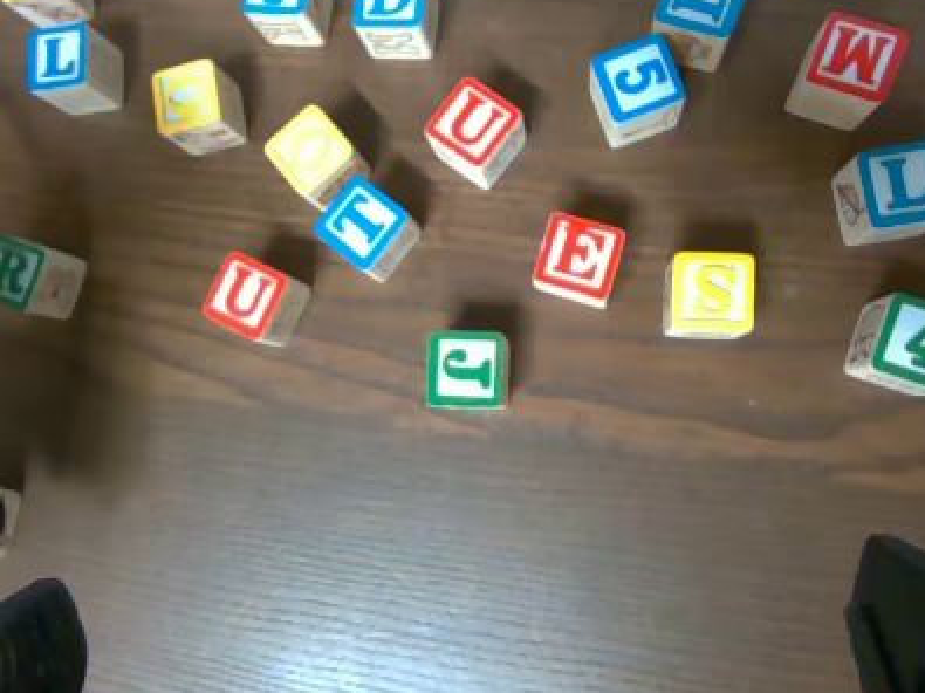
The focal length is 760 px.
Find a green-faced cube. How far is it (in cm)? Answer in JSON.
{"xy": [914, 335], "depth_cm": 27.4}
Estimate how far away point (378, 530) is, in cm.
33.3
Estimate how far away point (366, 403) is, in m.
0.34
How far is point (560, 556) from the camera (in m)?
0.32
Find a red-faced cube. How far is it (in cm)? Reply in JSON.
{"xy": [581, 242], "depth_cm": 29.8}
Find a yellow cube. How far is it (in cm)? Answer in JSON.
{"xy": [713, 277], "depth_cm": 28.8}
